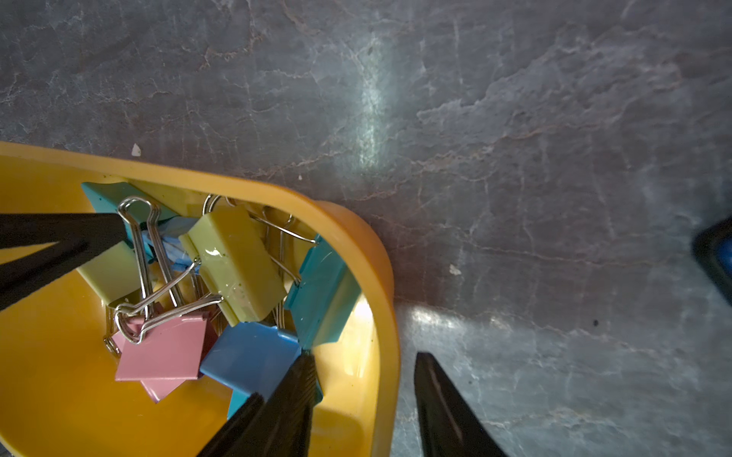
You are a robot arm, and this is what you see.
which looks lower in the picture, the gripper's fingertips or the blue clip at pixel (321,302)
The gripper's fingertips

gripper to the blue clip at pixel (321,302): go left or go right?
Left

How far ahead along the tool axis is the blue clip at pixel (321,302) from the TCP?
28 millimeters

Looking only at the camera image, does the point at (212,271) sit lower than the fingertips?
No

